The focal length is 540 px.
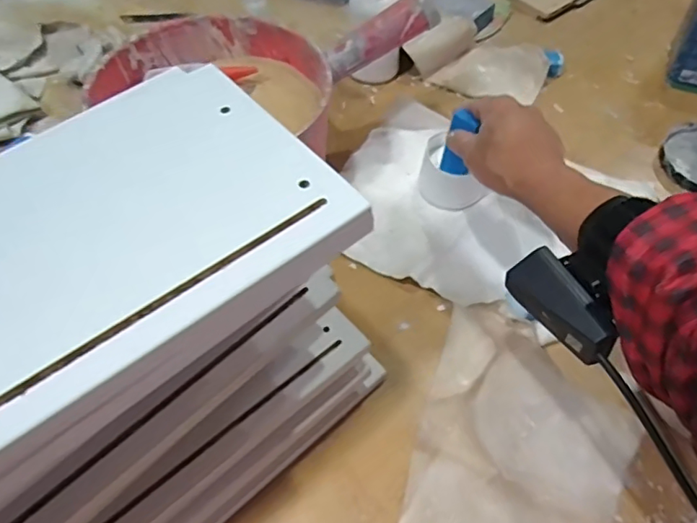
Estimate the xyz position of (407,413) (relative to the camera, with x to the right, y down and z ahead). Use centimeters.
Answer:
(4.4, 11.4, 40.3)

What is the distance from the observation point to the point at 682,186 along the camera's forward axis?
1.680 feet

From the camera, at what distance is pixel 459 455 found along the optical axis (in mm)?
374

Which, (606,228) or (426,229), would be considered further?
(426,229)

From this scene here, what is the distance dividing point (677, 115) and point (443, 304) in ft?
1.197

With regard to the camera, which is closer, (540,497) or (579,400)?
(540,497)

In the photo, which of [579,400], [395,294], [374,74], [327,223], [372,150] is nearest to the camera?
[327,223]

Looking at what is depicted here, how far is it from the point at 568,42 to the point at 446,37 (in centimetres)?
17.0

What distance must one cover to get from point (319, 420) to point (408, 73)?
420 millimetres

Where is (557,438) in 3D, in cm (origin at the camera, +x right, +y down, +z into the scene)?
(14.8, 12.6, 37.7)

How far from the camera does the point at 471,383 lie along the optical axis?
15.54 inches

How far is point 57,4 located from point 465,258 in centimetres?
64.2

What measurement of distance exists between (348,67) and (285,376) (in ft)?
0.914

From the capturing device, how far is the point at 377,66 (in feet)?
2.014

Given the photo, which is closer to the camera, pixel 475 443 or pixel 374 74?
pixel 475 443

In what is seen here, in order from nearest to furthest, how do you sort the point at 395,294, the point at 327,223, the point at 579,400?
1. the point at 327,223
2. the point at 579,400
3. the point at 395,294

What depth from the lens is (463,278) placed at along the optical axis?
45.8 centimetres

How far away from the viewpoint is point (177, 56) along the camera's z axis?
20.62 inches

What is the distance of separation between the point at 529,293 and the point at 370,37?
0.908 ft

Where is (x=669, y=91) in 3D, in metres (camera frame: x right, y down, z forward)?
(0.370, -0.197, 0.603)

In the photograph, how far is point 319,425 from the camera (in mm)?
380

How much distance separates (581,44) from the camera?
657 millimetres

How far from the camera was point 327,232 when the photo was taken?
23.1 centimetres
